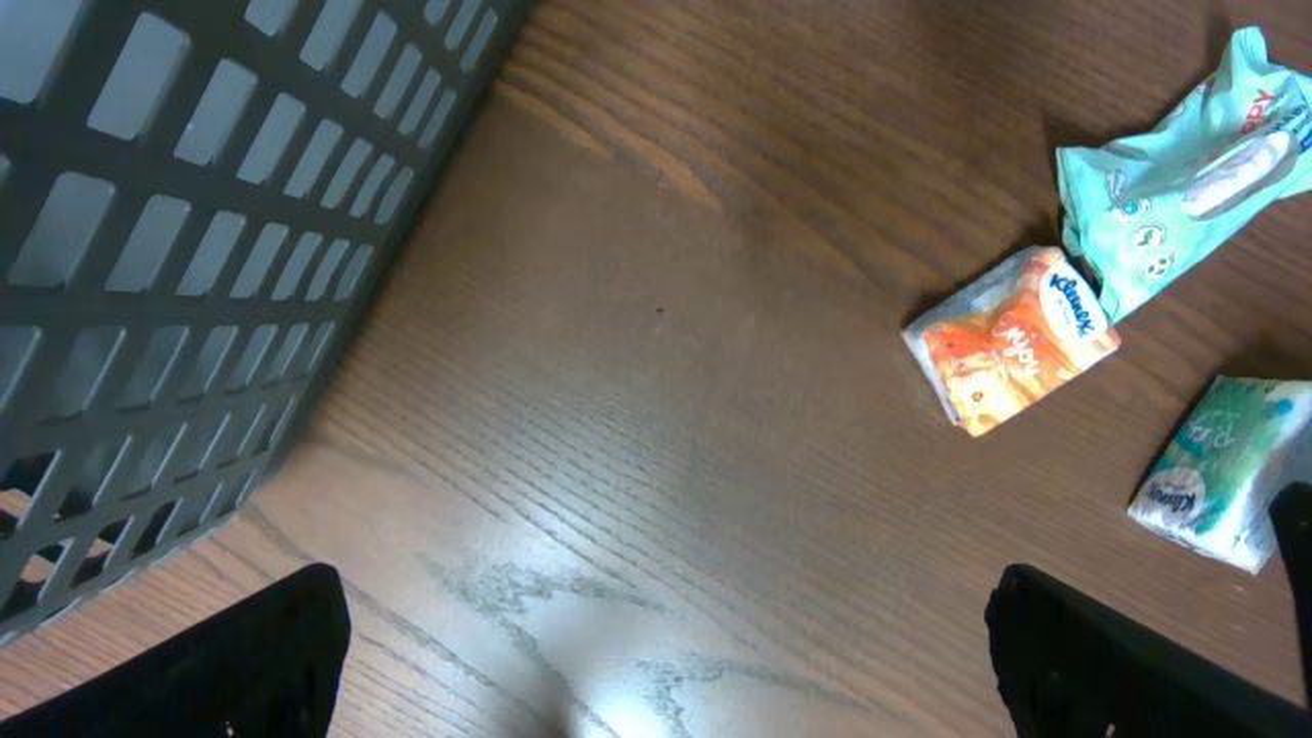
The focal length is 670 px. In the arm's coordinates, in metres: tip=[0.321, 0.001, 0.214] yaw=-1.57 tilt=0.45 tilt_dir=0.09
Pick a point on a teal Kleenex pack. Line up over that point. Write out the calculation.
Teal Kleenex pack: pixel (1163, 191)
Spot straight below the gripper: (679, 440)
Error right in the image ≈ 0.195 m
Error up in the image ≈ 0.107 m
Image right, in the arm's axes = (cos(yaw), sin(yaw)) = (cos(-1.57), sin(-1.57)) = (0.001, -1.000)
Image up, in the arm's axes = (-sin(yaw), cos(yaw)) = (1.000, 0.001)
Move = error right * image right + error up * image up = 0.195 * (0.001, -1.000) + 0.107 * (1.000, 0.001) = (0.107, -0.195) m
New position = tip + move = (0.321, 0.001) + (0.107, -0.195) = (0.428, -0.194) m
Length of the move = sqrt(0.107^2 + (-0.195)^2) = 0.222 m
Lined up before the move (within 0.02 m)? 0.222 >= 0.02, so no
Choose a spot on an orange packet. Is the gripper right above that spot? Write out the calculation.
Orange packet: pixel (1013, 337)
Spot straight below the gripper: (679, 440)
Error right in the image ≈ 0.138 m
Error up in the image ≈ 0.048 m
Image right, in the arm's axes = (cos(yaw), sin(yaw)) = (cos(-1.57), sin(-1.57)) = (0.001, -1.000)
Image up, in the arm's axes = (-sin(yaw), cos(yaw)) = (1.000, 0.001)
Move = error right * image right + error up * image up = 0.138 * (0.001, -1.000) + 0.048 * (1.000, 0.001) = (0.048, -0.138) m
New position = tip + move = (0.321, 0.001) + (0.048, -0.138) = (0.369, -0.137) m
Length of the move = sqrt(0.048^2 + (-0.138)^2) = 0.146 m
Lined up (within 0.02 m)? 0.146 >= 0.02, so no
